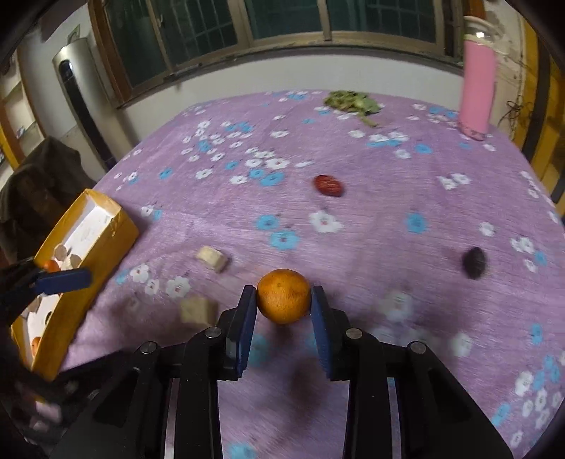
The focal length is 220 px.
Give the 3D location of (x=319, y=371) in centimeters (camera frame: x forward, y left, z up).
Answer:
(10.9, -2.3, -8.0)

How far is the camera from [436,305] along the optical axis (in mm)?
117

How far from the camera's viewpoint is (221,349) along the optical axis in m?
0.069

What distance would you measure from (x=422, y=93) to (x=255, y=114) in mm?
930

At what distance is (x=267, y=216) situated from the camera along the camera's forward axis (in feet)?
0.635

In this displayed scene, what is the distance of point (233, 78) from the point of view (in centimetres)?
98.6

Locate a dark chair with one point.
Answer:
(42, 184)

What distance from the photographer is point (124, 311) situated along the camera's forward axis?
15.4cm

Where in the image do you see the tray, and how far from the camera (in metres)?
(117, 230), 0.184 metres

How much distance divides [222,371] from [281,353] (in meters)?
0.067

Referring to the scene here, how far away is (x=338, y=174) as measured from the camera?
21.5cm

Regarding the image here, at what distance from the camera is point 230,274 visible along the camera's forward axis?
6.38 inches

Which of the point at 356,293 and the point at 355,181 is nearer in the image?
the point at 356,293

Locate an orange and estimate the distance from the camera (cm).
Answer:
(283, 296), 10.4 cm

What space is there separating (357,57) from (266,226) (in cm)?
105.5

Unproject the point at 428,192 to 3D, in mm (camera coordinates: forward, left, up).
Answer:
(181, -150, 43)

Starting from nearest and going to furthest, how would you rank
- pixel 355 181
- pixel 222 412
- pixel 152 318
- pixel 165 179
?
pixel 222 412 → pixel 152 318 → pixel 355 181 → pixel 165 179

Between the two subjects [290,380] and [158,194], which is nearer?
[290,380]

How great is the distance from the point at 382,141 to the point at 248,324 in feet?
0.899

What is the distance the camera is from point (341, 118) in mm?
309
